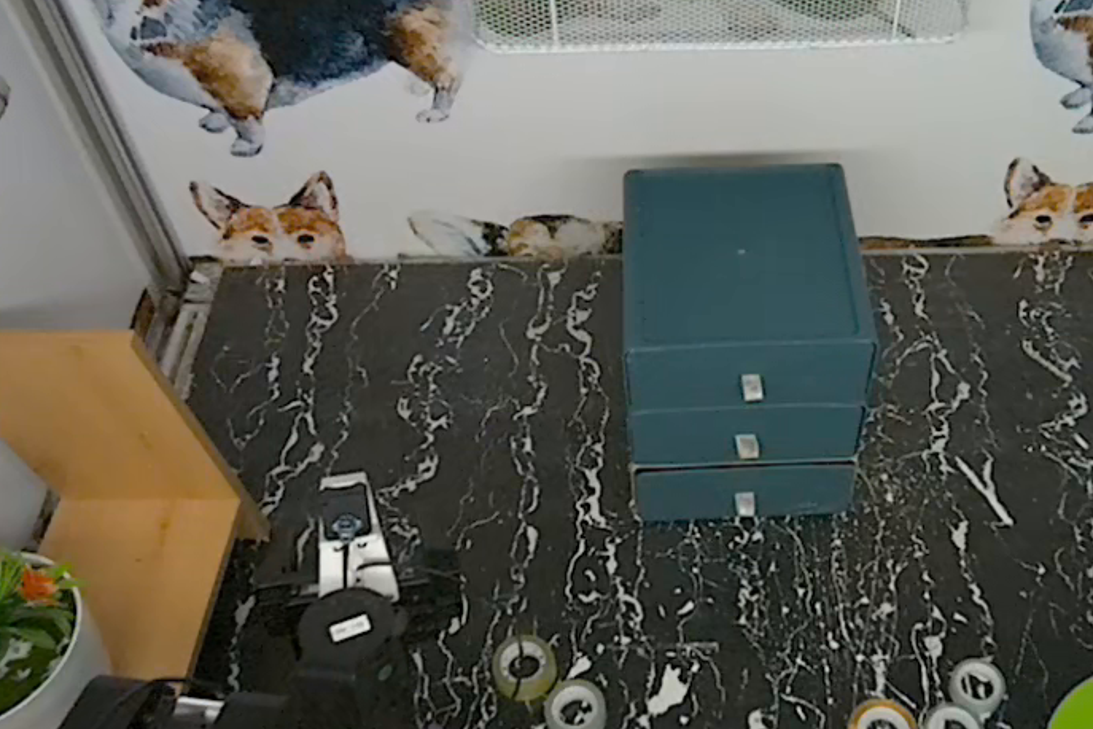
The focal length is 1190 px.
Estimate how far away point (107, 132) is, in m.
1.103
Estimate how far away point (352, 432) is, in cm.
110.6
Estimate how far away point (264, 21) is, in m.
1.054
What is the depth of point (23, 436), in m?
0.890
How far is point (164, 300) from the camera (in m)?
1.255
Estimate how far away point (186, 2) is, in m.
1.037
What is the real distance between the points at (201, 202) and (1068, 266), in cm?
89.5
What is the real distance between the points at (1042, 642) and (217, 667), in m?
0.663
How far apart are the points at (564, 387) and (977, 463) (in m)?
0.392
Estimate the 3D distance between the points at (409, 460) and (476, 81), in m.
0.359
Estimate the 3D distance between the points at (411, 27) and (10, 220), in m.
0.365
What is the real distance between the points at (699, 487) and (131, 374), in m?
0.450
